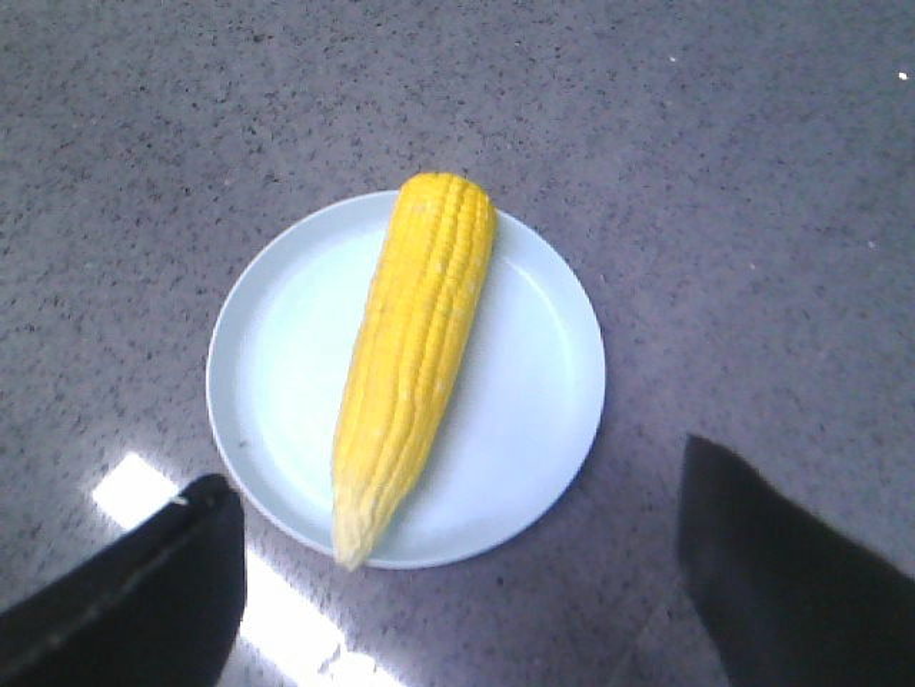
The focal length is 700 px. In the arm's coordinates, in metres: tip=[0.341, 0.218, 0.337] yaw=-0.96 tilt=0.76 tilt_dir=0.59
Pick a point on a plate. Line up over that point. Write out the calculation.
Plate: at (519, 425)
Going straight down, the gripper lands at: (461, 587)
Error right in the image ~ 0.029 m
Error up in the image ~ 0.071 m
Image right, in the arm's axes = (cos(yaw), sin(yaw)) = (cos(-0.96), sin(-0.96)) = (0.574, -0.819)
Image up, in the arm's axes = (-sin(yaw), cos(yaw)) = (0.819, 0.574)
Move = error right * image right + error up * image up = 0.029 * (0.574, -0.819) + 0.071 * (0.819, 0.574) = (0.075, 0.017) m
Goal = tip + move = (0.341, 0.218) + (0.075, 0.017) = (0.416, 0.235) m
Length of the move = sqrt(0.075**2 + 0.017**2) = 0.077 m
Lined up before the move (within 0.02 m)? 0.077 >= 0.02, so no
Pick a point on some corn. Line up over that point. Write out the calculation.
Corn: at (431, 272)
Going straight down, the gripper lands at: (461, 587)
Error right in the image ~ -0.012 m
Error up in the image ~ 0.126 m
Image right, in the arm's axes = (cos(yaw), sin(yaw)) = (cos(-0.96), sin(-0.96)) = (0.574, -0.819)
Image up, in the arm's axes = (-sin(yaw), cos(yaw)) = (0.819, 0.574)
Move = error right * image right + error up * image up = -0.012 * (0.574, -0.819) + 0.126 * (0.819, 0.574) = (0.096, 0.082) m
Goal = tip + move = (0.341, 0.218) + (0.096, 0.082) = (0.437, 0.300) m
Length of the move = sqrt(0.096**2 + 0.082**2) = 0.126 m
Lined up before the move (within 0.02 m)? 0.126 >= 0.02, so no
